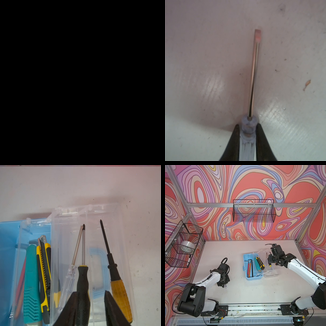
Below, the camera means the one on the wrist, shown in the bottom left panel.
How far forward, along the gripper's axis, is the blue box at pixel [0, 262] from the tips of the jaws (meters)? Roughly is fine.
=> 0.13 m along the approach axis.
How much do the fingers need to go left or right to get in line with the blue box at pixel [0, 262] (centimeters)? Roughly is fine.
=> Probably 23 cm to the left.
